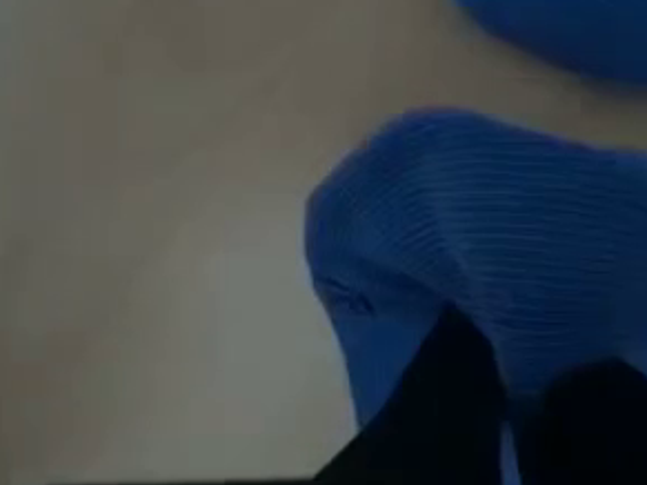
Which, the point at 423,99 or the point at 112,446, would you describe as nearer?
the point at 423,99

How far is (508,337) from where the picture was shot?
8.5 centimetres

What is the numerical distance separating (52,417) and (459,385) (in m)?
0.12

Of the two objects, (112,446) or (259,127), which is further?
(112,446)

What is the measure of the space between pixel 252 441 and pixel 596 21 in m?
0.11

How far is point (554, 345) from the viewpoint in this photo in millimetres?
81

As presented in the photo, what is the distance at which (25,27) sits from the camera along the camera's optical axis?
13.2 cm

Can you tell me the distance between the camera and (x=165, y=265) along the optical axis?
0.15 m

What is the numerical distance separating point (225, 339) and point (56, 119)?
0.172 ft

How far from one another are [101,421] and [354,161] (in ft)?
0.27

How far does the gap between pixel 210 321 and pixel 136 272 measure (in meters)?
0.02

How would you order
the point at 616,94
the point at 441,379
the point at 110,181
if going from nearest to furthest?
the point at 441,379, the point at 616,94, the point at 110,181

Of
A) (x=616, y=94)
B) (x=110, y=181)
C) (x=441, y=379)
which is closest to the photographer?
(x=441, y=379)

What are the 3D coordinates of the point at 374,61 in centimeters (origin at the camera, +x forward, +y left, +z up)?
(12.4, -0.9, 3.1)

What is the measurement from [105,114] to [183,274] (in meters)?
0.03

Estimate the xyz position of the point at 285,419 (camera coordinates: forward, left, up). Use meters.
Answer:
(0.158, 0.007, -0.037)

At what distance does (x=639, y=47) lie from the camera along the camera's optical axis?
0.12 metres

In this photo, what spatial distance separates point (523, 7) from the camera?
116 millimetres

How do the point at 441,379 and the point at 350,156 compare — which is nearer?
the point at 441,379

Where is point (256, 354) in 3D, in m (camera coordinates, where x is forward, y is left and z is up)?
(0.152, 0.013, -0.023)

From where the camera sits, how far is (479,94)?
0.402 feet

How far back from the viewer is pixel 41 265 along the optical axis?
0.498 feet

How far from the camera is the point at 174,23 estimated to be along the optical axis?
0.13 metres
